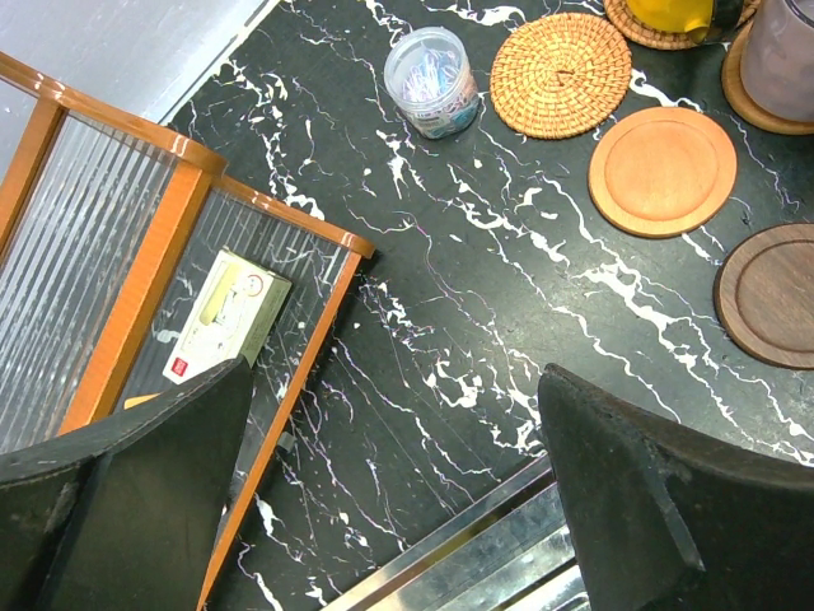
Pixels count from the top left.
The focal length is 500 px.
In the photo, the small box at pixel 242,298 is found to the left of the gripper.
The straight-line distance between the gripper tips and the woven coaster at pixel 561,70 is thirty-one centimetres.
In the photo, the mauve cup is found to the right of the gripper.
